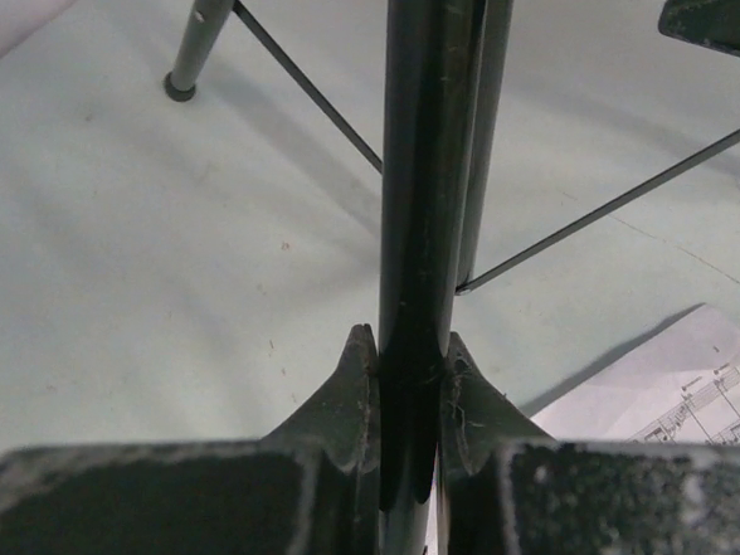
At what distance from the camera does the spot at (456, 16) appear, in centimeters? 6.3
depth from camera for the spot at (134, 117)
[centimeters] 35.5
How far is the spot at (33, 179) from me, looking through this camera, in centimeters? 34.9
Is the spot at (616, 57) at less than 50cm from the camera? Yes
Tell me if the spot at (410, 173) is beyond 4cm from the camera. Yes
